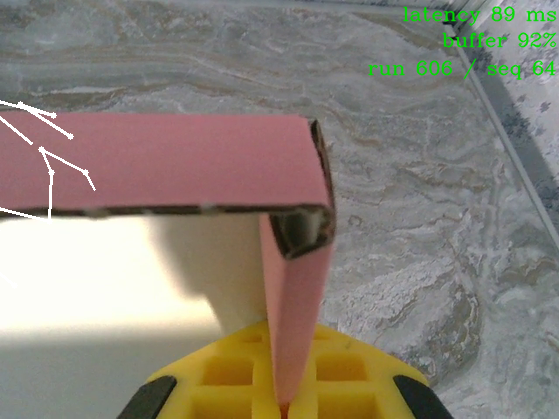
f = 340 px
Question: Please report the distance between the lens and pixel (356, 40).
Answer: Somewhere near 16.0 inches.

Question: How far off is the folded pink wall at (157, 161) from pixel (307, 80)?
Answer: Around 13.5 inches, point to point.

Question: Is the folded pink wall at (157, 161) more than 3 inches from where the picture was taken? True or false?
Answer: false

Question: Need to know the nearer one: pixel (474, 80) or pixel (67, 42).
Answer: I'd say pixel (67, 42).

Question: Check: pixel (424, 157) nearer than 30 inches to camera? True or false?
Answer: true

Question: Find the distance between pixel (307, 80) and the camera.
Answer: It's roughly 14.3 inches from the lens.

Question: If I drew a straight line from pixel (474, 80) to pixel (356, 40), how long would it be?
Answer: roughly 6.9 inches

